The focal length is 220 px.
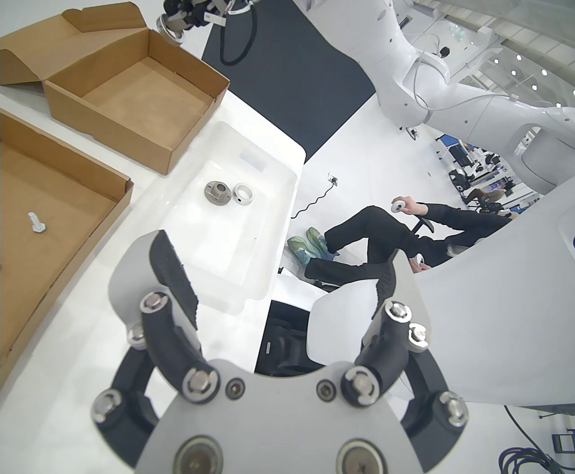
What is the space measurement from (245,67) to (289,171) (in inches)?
34.31

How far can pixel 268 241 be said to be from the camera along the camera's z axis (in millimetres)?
455

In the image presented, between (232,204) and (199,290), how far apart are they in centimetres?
19.7

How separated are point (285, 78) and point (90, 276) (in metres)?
1.114

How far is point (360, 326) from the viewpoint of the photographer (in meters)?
0.382

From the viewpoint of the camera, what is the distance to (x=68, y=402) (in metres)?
0.222

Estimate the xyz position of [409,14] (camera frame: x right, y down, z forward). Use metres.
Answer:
(3.196, -5.571, 4.738)

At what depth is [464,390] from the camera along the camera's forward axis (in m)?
0.275

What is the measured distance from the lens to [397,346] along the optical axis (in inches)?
2.73

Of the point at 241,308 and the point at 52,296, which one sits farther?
the point at 241,308

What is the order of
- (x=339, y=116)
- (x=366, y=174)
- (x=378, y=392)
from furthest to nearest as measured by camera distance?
(x=366, y=174) → (x=339, y=116) → (x=378, y=392)

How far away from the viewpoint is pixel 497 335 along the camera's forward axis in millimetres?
251

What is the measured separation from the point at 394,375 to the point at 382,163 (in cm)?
376.7

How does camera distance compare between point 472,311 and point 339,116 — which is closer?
point 472,311

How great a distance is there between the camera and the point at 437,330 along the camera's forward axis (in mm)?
303

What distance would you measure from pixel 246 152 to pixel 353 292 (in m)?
0.369

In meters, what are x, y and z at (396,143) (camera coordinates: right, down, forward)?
(2.308, -1.900, 4.156)

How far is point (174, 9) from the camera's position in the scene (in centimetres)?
31.5

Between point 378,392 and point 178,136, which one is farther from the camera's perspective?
point 178,136

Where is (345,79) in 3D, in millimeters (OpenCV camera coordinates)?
(292, -723, 936)

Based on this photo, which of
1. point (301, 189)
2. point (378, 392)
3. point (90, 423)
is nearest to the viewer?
point (378, 392)

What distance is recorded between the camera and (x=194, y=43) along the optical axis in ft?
6.174

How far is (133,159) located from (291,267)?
1143mm
